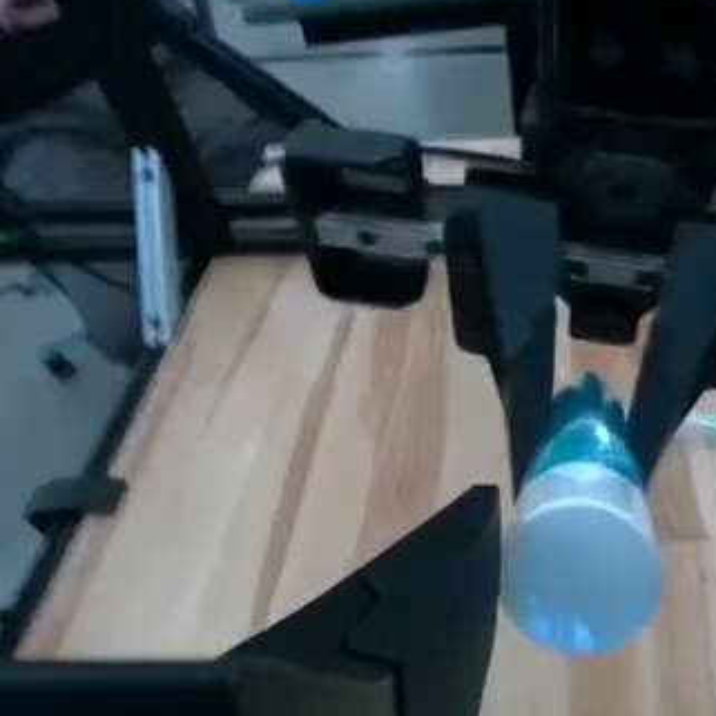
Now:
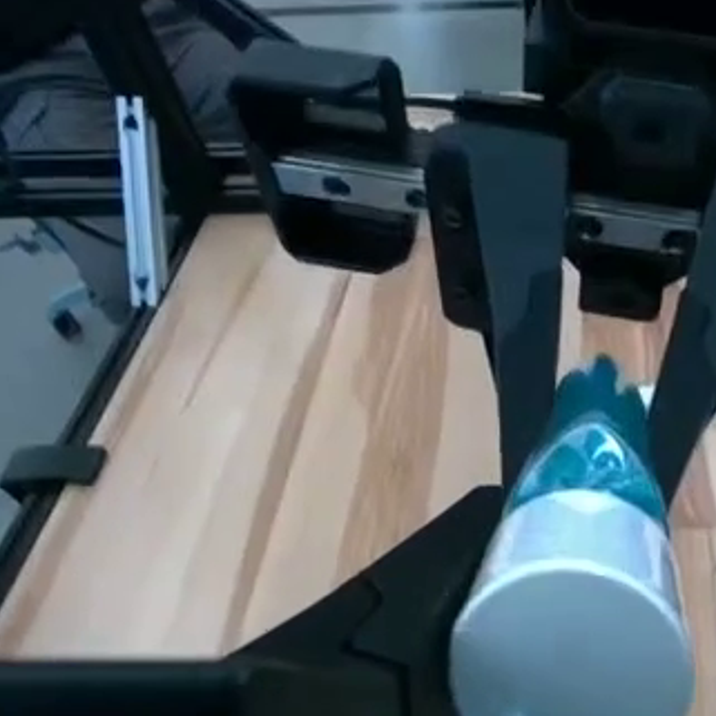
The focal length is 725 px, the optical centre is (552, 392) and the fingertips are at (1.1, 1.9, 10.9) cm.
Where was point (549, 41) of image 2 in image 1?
[541, 122]
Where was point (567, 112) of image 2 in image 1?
[557, 179]
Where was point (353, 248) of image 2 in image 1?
[377, 289]
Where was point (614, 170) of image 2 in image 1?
[594, 223]
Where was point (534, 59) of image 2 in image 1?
[529, 135]
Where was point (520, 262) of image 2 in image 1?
[522, 299]
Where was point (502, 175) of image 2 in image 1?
[507, 231]
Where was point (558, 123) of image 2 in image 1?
[550, 188]
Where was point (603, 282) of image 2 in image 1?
[589, 313]
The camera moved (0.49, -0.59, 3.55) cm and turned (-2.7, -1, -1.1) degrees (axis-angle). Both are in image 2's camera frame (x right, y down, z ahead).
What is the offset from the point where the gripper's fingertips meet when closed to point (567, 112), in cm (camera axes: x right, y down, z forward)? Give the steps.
Same point in image 1: (557, 179)
Lens distortion: small
Without the rotation = (557, 179) rotated by (2.7, 1, 1.1) degrees = (574, 142)
Disparity in y = 142 − 112 = 30 px
Pixels from centre = 142 − 392 = -250 px
Depth = (focal length × move down − pixels from centre × move ahead) ÷ disparity = (725 × (-0.59) − (-250) × 3.55) ÷ 30 = (-427.75 − (-887.5)) ÷ 30 = 459.75 ÷ 30 = 15.3 cm
Right of the camera = (x − centre x) × depth ÷ focal length = (567 − 552) × 15.3 ÷ 725 = 0.3 cm
Down from the camera = (y − centre y) × depth ÷ focal length = (112 − 392) × 15.3 ÷ 725 = -5.9 cm
Offset = (right, down, depth) − fingertips = (0.3, -5.9, 15.3) − (1.1, 1.9, 10.9) = (-0.8, -7.8, 4.4) cm
Between the fingers? no
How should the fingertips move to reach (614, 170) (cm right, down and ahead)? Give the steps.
Same point in image 1: (594, 223)
Lens distortion: small, but the point shifts too little to triangulate reliably
Depth by eye ≈ 16.2 cm
Right of the camera = (x − centre x) × depth ÷ focal length = (614 − 552) × 16.2 ÷ 725 = 1.4 cm
Down from the camera = (y − centre y) × depth ÷ focal length = (170 − 392) × 16.2 ÷ 725 = -5.0 cm
Offset = (right, down, depth) − fingertips = (1.4, -5.0, 16.2) − (1.1, 1.9, 10.9) = (0.3, -6.9, 5.3) cm
Between the fingers? no
